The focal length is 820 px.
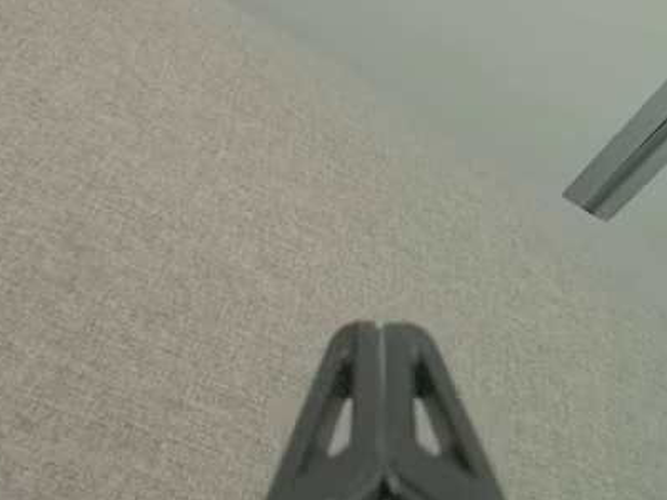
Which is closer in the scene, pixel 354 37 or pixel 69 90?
pixel 69 90

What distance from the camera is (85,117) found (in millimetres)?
305

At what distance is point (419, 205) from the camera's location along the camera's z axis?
380 mm

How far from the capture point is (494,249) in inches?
15.09

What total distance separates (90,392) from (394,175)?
0.676ft

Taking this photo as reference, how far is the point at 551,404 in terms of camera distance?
316mm

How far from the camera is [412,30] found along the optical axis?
2.433 feet

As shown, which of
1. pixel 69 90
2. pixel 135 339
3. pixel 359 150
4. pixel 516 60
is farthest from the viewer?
pixel 516 60

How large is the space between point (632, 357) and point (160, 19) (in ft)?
0.899

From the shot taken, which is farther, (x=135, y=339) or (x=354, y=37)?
(x=354, y=37)

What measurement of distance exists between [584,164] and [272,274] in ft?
1.940

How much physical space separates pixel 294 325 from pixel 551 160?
1.929ft

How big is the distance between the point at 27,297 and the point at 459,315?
0.543ft

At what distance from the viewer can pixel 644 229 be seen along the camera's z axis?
33.22 inches

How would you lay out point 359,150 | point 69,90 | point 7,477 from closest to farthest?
point 7,477
point 69,90
point 359,150

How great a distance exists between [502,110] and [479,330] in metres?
0.494

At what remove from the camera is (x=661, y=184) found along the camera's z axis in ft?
2.670

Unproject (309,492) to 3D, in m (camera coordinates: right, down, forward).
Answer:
(-0.002, 0.023, 0.077)

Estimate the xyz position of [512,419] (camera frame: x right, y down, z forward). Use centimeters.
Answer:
(6.7, 6.3, 29.7)

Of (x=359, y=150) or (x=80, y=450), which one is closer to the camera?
(x=80, y=450)

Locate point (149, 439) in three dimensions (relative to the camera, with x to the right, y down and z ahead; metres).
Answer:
(-0.049, 0.051, 0.221)

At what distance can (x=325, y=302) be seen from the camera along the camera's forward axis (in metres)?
0.294

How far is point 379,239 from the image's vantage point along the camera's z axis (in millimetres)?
340
